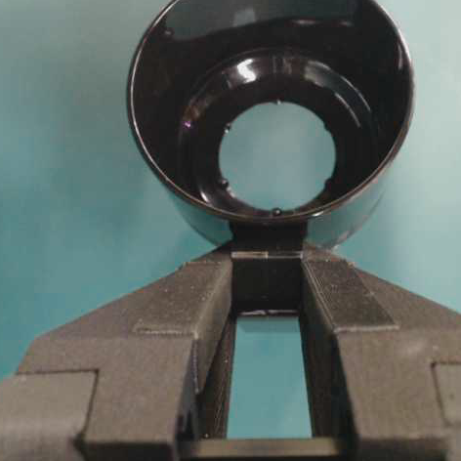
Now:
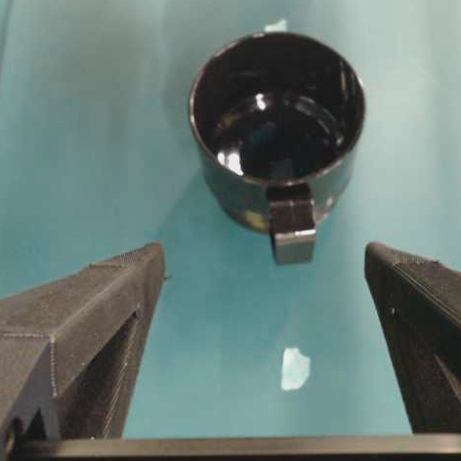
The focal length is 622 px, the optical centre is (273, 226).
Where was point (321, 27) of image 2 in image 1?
hidden
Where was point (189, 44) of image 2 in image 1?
hidden
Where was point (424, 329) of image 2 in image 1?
on the gripper
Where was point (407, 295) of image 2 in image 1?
on the gripper
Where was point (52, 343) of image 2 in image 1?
on the gripper
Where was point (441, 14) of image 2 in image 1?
out of view
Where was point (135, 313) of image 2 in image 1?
on the gripper
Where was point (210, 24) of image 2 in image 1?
hidden
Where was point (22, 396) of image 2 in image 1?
on the gripper
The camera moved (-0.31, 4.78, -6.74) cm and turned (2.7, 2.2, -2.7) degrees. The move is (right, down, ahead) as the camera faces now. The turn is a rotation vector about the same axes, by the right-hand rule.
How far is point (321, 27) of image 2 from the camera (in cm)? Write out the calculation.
Same point in image 1: hidden, so can't triangulate
Depth ≈ 33.5 cm
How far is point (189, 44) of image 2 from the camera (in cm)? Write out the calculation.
Same point in image 1: hidden, so can't triangulate
Depth ≈ 33.3 cm
